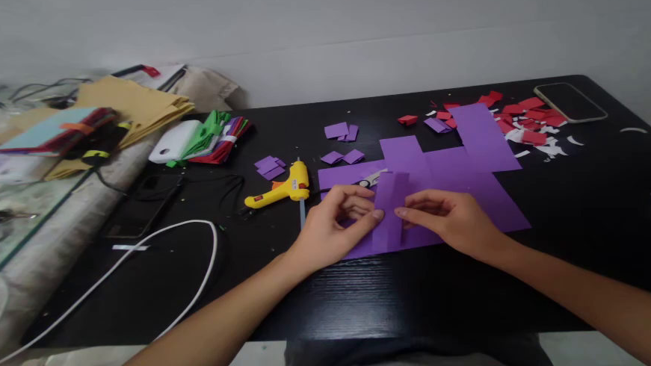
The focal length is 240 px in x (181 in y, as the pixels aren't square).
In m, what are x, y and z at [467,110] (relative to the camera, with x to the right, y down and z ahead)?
(0.287, -0.195, 0.433)

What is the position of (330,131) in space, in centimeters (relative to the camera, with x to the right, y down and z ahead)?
(1.2, -14.3, 49.8)

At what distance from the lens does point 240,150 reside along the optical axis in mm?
574

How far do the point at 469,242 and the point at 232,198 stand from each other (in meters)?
0.414

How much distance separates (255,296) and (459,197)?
0.271 meters

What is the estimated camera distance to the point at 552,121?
0.379 metres

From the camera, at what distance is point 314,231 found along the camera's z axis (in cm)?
27.8

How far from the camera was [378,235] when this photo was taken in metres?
0.296

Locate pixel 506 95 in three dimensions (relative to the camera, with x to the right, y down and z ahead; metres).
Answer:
(0.393, -0.253, 0.445)

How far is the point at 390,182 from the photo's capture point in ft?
0.896

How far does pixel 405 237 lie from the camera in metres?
0.332

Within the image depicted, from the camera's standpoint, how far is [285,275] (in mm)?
283

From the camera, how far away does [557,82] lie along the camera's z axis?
0.418 metres

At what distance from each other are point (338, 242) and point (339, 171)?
209 mm

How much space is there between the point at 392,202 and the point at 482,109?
352 millimetres

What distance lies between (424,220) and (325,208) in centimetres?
11.6

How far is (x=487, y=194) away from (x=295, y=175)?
1.066ft

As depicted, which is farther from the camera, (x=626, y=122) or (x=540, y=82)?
(x=540, y=82)

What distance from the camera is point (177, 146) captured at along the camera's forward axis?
22.04 inches
